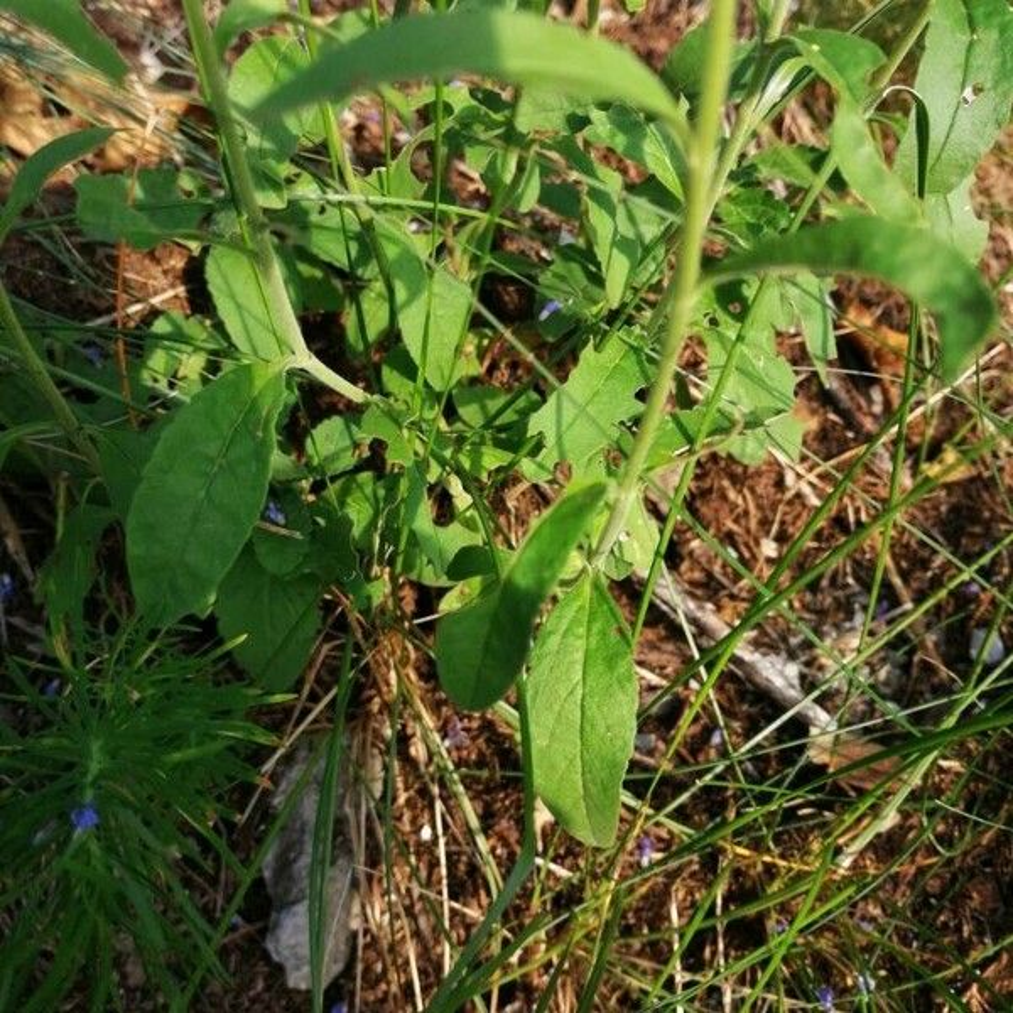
the lance-shaped leaf at column 480, row 56 vs the rock at column 297, row 868 farther: rock
estimated width of the rock at column 297, row 868 (mm): 25
